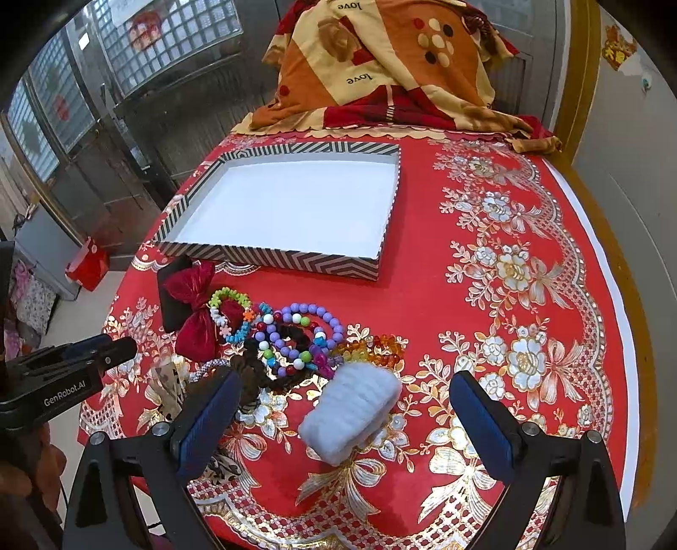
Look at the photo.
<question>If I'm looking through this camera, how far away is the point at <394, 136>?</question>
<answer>416mm.</answer>
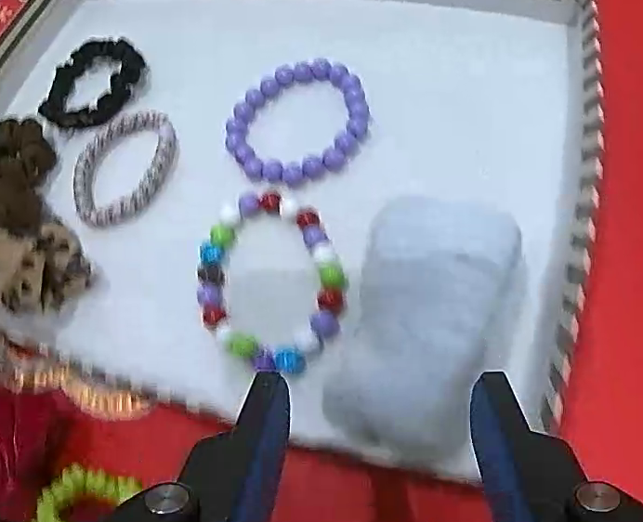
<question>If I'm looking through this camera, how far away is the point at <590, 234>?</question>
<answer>168mm.</answer>
